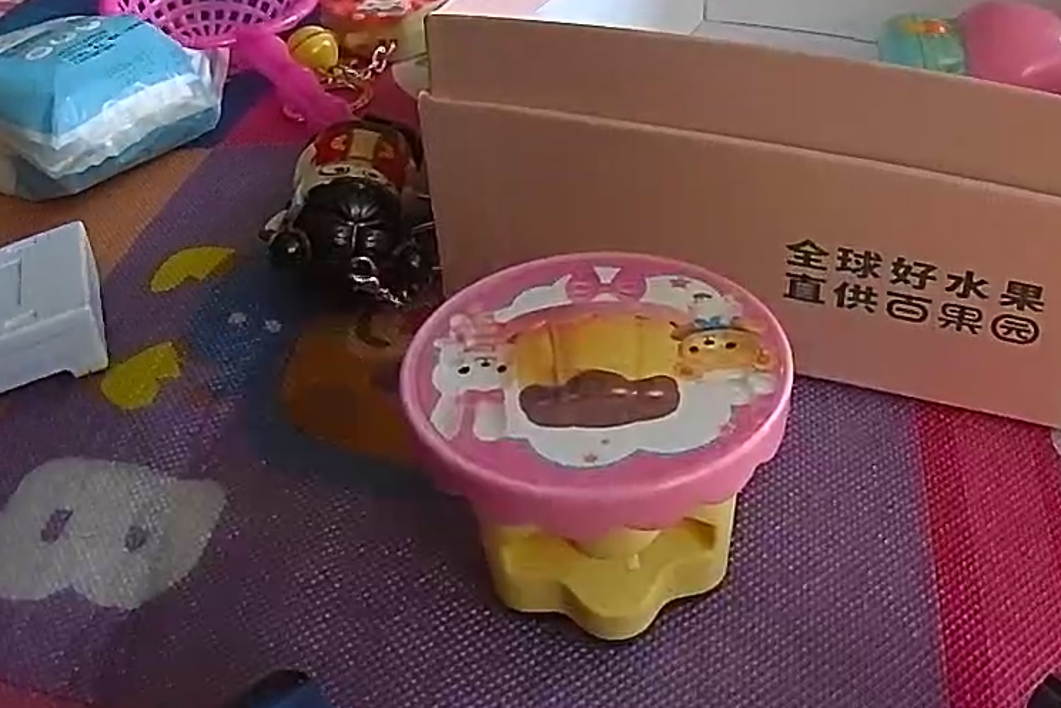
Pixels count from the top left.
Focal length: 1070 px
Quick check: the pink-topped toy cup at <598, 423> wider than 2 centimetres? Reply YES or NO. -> YES
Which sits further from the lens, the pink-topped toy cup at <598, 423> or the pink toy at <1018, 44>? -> It would be the pink toy.
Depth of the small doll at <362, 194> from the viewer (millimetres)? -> Close to 222 millimetres.
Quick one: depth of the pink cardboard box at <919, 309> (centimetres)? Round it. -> 20 centimetres or so.
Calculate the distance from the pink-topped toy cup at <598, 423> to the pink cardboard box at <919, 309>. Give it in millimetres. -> I'd say 81 millimetres.
